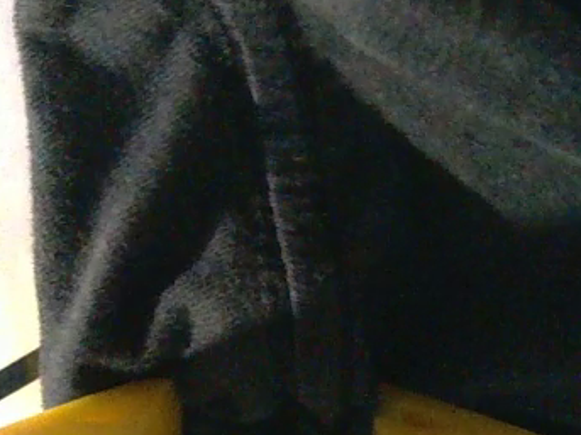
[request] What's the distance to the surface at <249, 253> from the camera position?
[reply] 8.2 cm
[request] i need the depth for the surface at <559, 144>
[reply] 7.7 cm
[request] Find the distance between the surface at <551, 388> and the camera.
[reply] 8.7 cm
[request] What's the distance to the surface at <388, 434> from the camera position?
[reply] 7.6 cm
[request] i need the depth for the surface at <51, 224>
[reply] 8.1 cm
